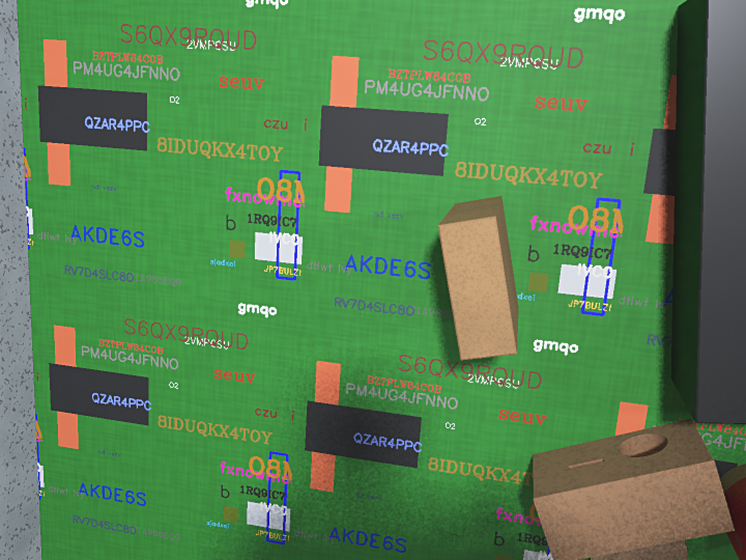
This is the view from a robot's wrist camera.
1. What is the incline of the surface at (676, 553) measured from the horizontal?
0°
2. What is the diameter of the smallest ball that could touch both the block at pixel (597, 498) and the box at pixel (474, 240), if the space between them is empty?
97mm
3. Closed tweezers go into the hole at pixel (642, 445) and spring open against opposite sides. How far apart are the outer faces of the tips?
29mm
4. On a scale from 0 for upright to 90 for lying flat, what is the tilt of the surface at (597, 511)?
90°
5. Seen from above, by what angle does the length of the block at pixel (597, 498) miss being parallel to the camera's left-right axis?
19°
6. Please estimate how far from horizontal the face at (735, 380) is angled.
0°
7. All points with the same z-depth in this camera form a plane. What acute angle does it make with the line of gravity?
73°
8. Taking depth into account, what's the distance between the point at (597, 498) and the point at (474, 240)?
171mm
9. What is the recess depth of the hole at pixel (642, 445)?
11mm
